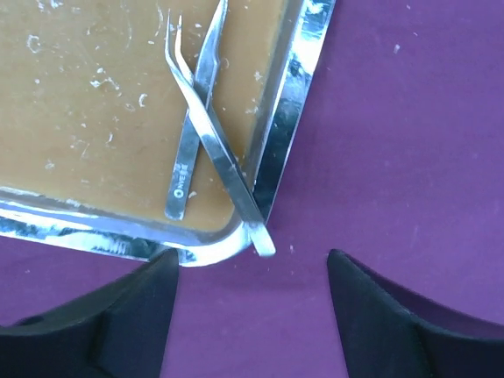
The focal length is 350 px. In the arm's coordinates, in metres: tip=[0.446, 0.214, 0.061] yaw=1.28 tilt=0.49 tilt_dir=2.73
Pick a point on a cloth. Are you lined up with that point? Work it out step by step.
Cloth: at (408, 173)
Spot straight below the gripper: (249, 227)
Gap right in the picture ≈ 0.087 m
Gap up in the picture ≈ 0.024 m
Picture right, in the arm's axes = (cos(yaw), sin(yaw)) = (cos(1.28), sin(1.28)) = (0.287, 0.958)
Picture up, in the arm's axes = (-sin(yaw), cos(yaw)) = (-0.958, 0.287)
Move = gap right × picture right + gap up × picture up = 0.087 × (0.287, 0.958) + 0.024 × (-0.958, 0.287) = (0.002, 0.090) m
Target = tip + move = (0.446, 0.214) + (0.002, 0.090) = (0.448, 0.304) m
Distance to move = √(0.002² + 0.090²) = 0.090 m
Lined up (within 0.02 m)? 0.090 ≥ 0.02, so no
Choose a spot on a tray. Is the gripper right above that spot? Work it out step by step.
Tray: at (8, 212)
Spot straight below the gripper: (249, 227)
Gap right in the picture ≈ -0.120 m
Gap up in the picture ≈ 0.011 m
Picture right, in the arm's axes = (cos(yaw), sin(yaw)) = (cos(1.28), sin(1.28)) = (0.287, 0.958)
Picture up, in the arm's axes = (-sin(yaw), cos(yaw)) = (-0.958, 0.287)
Move = gap right × picture right + gap up × picture up = -0.120 × (0.287, 0.958) + 0.011 × (-0.958, 0.287) = (-0.045, -0.112) m
Target = tip + move = (0.446, 0.214) + (-0.045, -0.112) = (0.401, 0.102) m
Distance to move = √((-0.045)² + (-0.112)²) = 0.121 m
Lined up (within 0.02 m)? 0.121 ≥ 0.02, so no
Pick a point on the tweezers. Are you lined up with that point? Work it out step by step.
Tweezers: at (209, 129)
Spot straight below the gripper: (249, 227)
Gap right in the picture ≈ -0.018 m
Gap up in the picture ≈ 0.050 m
Picture right, in the arm's axes = (cos(yaw), sin(yaw)) = (cos(1.28), sin(1.28)) = (0.287, 0.958)
Picture up, in the arm's axes = (-sin(yaw), cos(yaw)) = (-0.958, 0.287)
Move = gap right × picture right + gap up × picture up = -0.018 × (0.287, 0.958) + 0.050 × (-0.958, 0.287) = (-0.053, -0.003) m
Target = tip + move = (0.446, 0.214) + (-0.053, -0.003) = (0.393, 0.211) m
Distance to move = √((-0.053)² + (-0.003)²) = 0.053 m
Lined up (within 0.02 m)? 0.053 ≥ 0.02, so no
